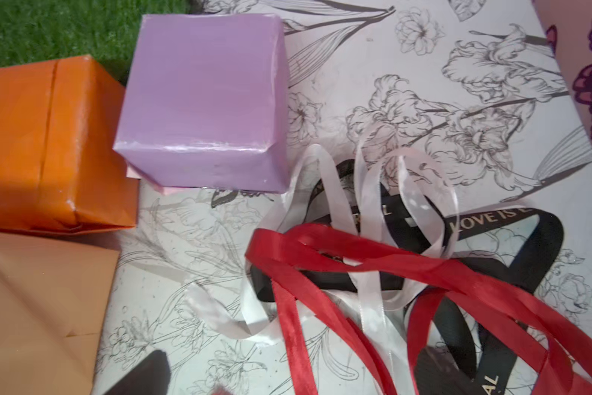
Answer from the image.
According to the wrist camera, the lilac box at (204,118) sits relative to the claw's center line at 65 millimeters up.
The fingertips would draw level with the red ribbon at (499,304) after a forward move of 99 millimeters.
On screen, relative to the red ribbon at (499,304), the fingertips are lower.
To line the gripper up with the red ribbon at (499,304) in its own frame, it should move 173 millimeters right and 66 millimeters down.
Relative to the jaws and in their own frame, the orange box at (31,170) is 210 millimeters left, 31 millimeters up and 133 millimeters forward.
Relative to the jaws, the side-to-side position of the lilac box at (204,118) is 72 millimeters left.
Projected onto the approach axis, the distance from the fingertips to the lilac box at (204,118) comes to 153 millimeters.
